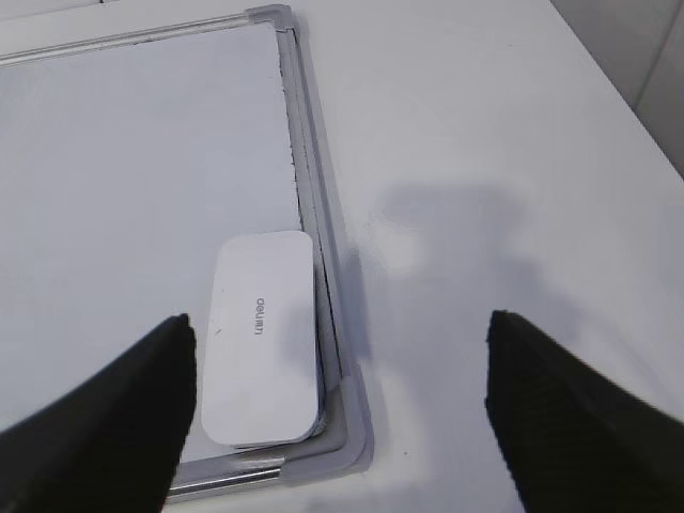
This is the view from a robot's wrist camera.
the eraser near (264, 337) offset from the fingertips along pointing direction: 0.143 m
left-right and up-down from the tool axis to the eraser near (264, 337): 0.039 m left, then 0.097 m down
